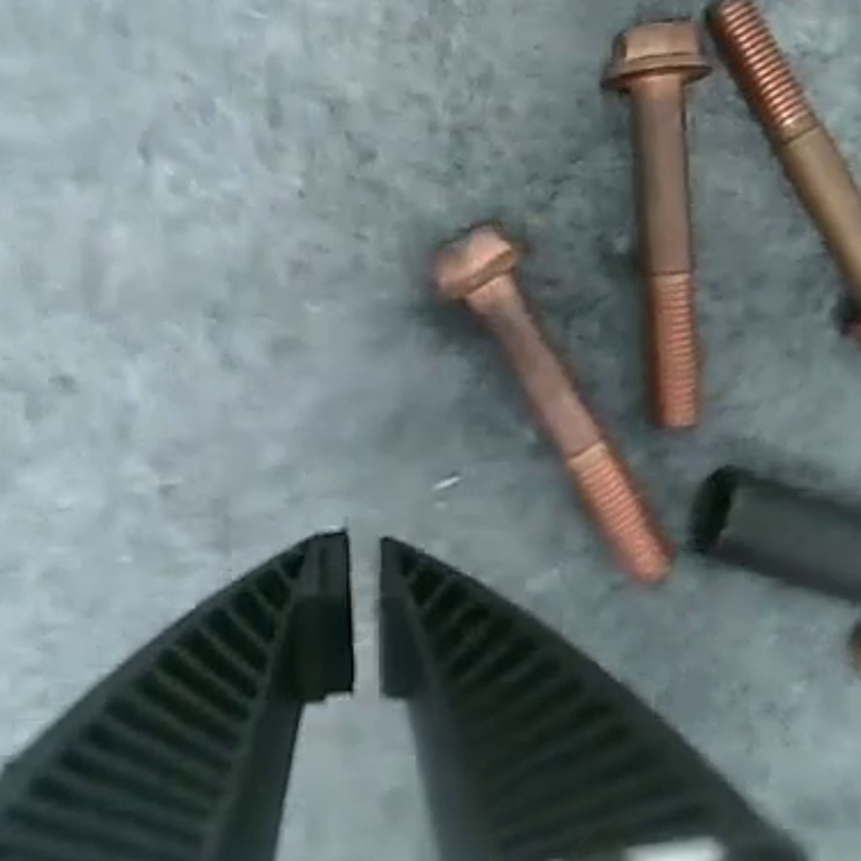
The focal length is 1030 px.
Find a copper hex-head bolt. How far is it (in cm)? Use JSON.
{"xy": [657, 60], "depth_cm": 18.7}
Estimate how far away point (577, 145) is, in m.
0.203
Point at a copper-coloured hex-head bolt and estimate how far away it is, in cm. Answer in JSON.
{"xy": [474, 267], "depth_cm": 18.5}
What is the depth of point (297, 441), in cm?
19.9
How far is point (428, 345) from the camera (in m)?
0.200
